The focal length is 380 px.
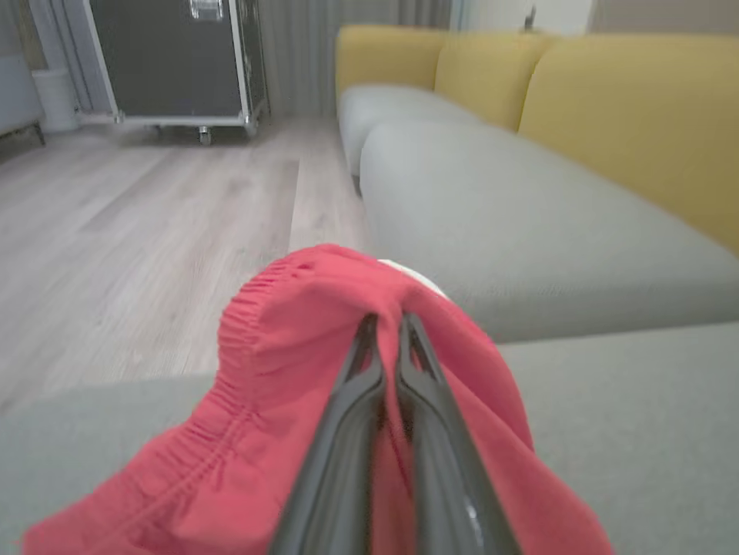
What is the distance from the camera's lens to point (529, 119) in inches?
53.58

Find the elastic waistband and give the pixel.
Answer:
(239, 326)

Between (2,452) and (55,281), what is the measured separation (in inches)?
40.17

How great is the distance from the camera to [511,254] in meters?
0.540

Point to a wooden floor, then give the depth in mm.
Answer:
[89, 232], 1310 mm

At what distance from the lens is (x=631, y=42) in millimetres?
962

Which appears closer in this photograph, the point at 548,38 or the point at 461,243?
the point at 461,243

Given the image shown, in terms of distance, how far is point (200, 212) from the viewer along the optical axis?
147.8 centimetres

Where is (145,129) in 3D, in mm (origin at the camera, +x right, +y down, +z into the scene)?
(-1487, -979, 2581)

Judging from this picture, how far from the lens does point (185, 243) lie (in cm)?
126.2

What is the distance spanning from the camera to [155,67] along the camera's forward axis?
2020 mm

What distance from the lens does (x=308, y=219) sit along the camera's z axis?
4.766 ft

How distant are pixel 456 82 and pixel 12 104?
224.6 cm

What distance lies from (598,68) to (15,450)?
1.362m

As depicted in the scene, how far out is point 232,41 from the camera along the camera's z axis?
2.002m

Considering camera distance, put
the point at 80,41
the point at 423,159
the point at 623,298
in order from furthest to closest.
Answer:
the point at 80,41 → the point at 423,159 → the point at 623,298

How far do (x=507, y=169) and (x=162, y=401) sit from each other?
82.3 cm

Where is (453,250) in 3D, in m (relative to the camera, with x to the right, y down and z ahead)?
(0.128, -0.042, 0.574)

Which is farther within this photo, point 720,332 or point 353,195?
point 353,195
